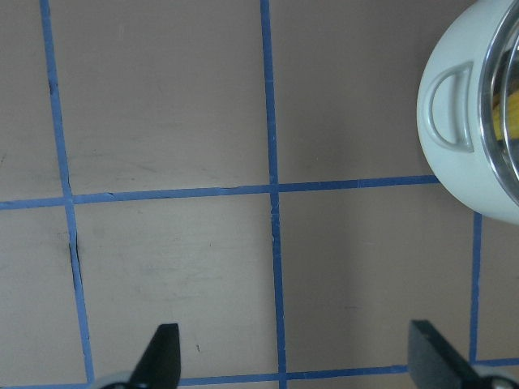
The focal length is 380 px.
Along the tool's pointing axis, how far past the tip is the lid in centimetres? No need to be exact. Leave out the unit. 15
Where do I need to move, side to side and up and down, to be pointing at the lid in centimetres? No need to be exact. right: 17; up: 14
